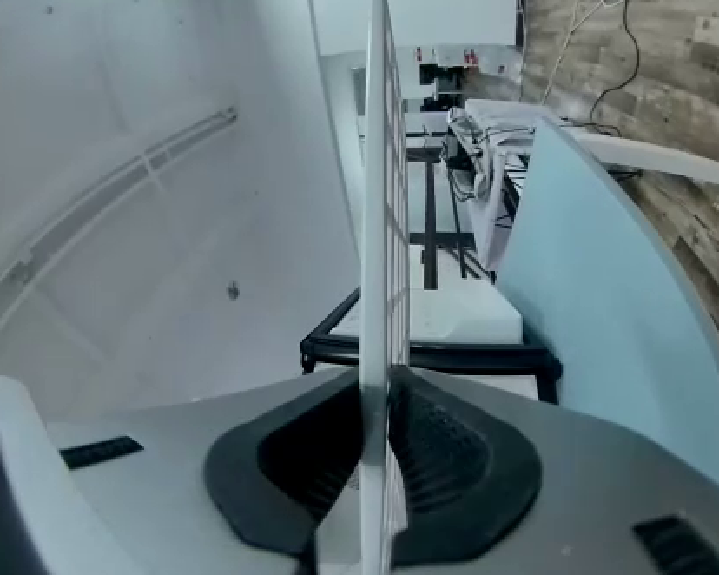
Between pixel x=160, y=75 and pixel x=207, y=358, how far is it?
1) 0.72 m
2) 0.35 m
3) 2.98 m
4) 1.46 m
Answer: 3)
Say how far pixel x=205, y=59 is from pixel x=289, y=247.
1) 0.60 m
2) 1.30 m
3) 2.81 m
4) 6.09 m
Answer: 3)
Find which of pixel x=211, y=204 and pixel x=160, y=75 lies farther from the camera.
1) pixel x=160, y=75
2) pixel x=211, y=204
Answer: 2)
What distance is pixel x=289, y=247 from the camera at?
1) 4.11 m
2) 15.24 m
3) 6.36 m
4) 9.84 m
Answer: 1)
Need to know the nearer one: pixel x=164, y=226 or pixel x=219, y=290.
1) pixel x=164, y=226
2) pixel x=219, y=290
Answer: 1)
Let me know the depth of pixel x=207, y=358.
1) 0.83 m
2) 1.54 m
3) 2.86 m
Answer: 3)
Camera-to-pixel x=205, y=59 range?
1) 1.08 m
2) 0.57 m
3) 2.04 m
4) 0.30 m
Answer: 3)
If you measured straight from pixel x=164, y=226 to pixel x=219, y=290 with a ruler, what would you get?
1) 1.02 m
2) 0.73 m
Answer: 1)
